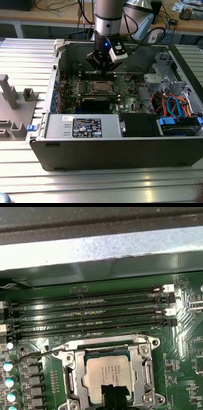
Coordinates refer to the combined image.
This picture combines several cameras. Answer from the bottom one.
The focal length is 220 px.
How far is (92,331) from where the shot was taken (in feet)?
0.682

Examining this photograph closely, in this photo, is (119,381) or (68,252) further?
(119,381)

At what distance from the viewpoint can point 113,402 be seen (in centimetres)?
13.1

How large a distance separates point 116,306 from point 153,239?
0.486ft

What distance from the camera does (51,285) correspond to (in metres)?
0.205

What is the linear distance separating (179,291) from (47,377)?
14.9cm

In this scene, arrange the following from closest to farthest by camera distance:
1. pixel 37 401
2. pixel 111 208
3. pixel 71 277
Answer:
pixel 111 208 < pixel 71 277 < pixel 37 401

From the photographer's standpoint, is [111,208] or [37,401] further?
[37,401]

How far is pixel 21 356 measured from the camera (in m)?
0.209

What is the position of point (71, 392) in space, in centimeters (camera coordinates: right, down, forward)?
(-2.9, 7.9, 20.8)

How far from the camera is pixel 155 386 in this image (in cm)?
21.2

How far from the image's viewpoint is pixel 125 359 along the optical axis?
20.3cm

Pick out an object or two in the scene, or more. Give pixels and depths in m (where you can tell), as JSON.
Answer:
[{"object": "cpu cover", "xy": [71, 369], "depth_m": 0.206}, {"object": "thin wire locking lever", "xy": [34, 356]}]

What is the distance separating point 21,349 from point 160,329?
0.133m

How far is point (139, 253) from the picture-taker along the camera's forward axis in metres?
0.061

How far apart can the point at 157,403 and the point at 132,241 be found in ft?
0.629

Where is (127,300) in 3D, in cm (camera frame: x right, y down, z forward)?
(2.4, -0.7, 20.7)

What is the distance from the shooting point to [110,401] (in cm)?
13.2
